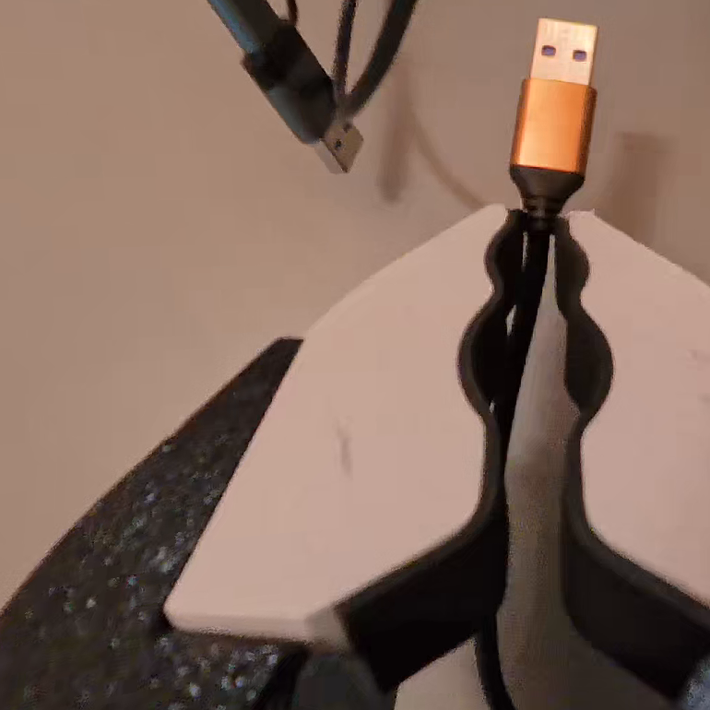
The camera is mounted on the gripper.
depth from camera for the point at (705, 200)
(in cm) About 16.9 cm.
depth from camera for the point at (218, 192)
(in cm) About 21.1 cm.
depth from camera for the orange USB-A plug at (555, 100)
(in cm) About 13.2 cm.
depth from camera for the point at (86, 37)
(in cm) About 23.1 cm.
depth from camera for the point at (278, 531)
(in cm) About 7.6 cm.
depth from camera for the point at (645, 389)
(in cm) About 8.2 cm.
